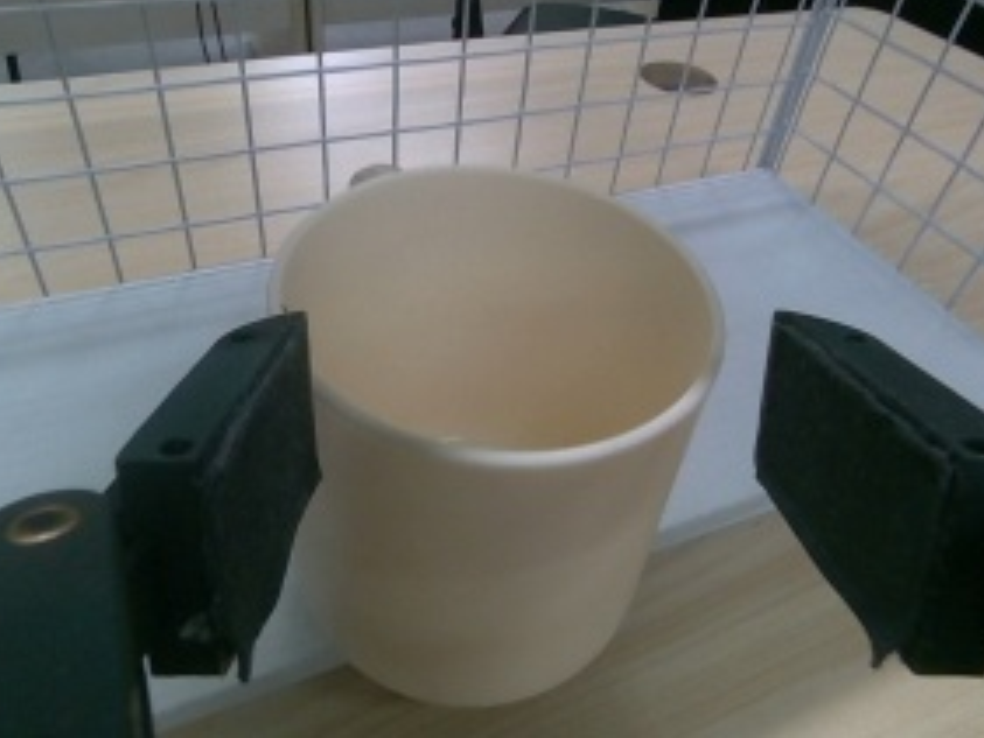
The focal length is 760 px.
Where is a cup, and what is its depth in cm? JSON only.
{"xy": [516, 327], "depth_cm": 19.3}
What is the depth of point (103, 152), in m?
0.361
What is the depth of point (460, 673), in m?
0.151
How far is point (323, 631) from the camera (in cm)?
17.6
